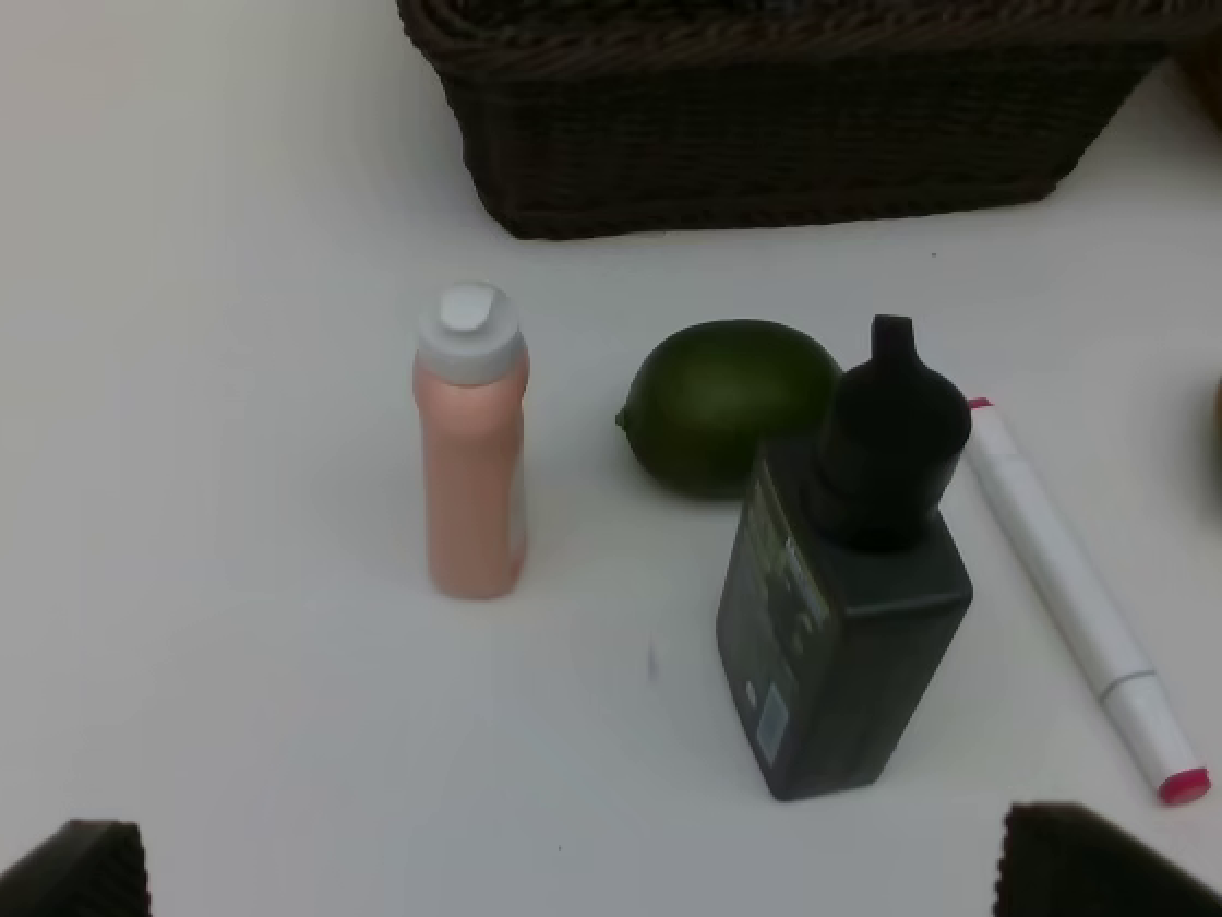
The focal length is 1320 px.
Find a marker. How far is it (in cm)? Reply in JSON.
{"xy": [1113, 660], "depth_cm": 41.2}
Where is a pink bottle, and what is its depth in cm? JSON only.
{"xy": [472, 354], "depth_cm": 35.1}
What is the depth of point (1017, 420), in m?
0.489
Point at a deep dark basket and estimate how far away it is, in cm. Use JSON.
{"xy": [614, 114], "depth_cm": 48.1}
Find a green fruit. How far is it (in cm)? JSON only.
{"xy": [729, 383], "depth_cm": 43.1}
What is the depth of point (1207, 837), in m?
0.391
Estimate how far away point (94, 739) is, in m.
0.404
